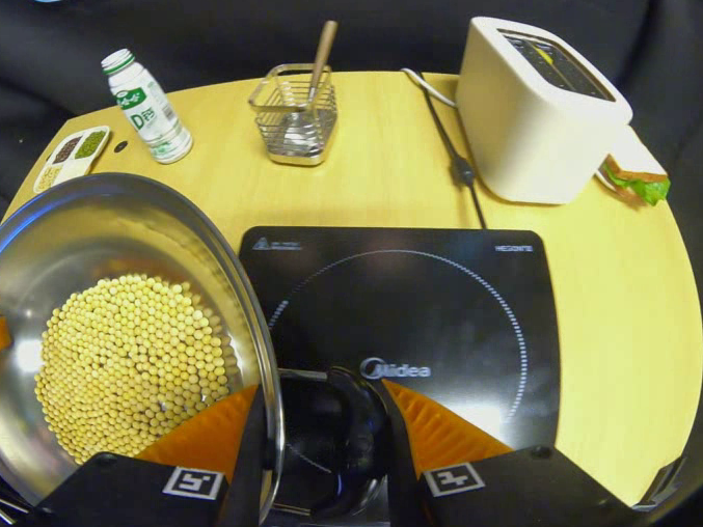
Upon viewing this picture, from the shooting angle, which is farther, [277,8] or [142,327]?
[277,8]

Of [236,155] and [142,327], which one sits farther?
[236,155]

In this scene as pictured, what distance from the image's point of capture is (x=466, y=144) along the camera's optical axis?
39.5 cm

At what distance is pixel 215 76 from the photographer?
0.57 metres

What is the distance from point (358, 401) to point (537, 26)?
0.78 metres

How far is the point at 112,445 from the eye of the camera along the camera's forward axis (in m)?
0.14

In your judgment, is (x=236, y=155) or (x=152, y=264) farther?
(x=236, y=155)

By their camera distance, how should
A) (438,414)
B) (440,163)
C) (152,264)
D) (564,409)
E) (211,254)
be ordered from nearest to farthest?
1. (438,414)
2. (211,254)
3. (152,264)
4. (564,409)
5. (440,163)

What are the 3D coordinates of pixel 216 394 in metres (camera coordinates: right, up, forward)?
(-0.072, -0.083, 0.160)

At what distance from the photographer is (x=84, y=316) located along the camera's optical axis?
17.9 cm

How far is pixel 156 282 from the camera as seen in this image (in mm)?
188

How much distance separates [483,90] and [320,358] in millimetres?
350

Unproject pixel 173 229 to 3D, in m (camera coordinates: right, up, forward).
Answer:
(-0.096, 0.020, 0.162)

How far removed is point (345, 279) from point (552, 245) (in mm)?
231

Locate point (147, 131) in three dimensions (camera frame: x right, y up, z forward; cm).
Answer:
(-26.6, 19.6, 34.9)

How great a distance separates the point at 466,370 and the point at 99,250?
280mm

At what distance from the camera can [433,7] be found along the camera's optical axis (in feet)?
1.42

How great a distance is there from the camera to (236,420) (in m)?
0.10

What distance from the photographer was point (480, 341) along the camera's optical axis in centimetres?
23.8

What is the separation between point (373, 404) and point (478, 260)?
192 mm

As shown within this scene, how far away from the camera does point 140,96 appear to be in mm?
300

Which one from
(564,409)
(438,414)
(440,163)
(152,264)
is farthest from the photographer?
(440,163)

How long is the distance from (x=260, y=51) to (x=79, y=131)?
17.98 inches
